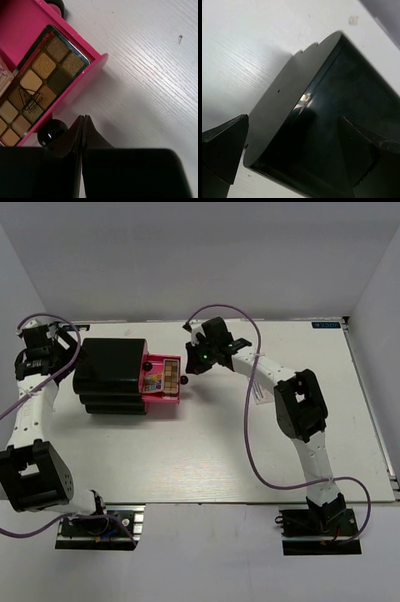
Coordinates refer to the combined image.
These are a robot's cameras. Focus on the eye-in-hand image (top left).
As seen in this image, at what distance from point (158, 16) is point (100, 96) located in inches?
4.69

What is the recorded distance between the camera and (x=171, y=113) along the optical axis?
197 mm

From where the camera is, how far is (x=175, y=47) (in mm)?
192

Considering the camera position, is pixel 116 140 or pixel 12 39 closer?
pixel 12 39

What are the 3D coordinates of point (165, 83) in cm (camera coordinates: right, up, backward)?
(8.0, 1.9, -19.7)

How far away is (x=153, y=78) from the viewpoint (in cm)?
20.1

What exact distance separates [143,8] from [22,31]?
0.14 meters

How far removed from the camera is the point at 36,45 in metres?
0.14

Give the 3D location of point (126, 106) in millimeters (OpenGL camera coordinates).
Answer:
(35, -10, -211)

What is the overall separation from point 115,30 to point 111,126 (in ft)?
0.41

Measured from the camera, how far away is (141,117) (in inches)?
8.12

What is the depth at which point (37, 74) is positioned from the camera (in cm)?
14.9

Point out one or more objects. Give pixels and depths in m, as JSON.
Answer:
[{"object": "brown palette", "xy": [35, 90], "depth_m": 0.151}, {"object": "pink drawer", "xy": [96, 66], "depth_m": 0.129}]

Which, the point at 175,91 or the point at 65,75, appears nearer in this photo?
the point at 65,75

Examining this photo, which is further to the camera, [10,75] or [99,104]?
[99,104]

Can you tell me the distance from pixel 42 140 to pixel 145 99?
0.426ft

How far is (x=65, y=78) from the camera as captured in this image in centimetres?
14.2

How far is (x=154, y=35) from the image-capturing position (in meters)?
0.20
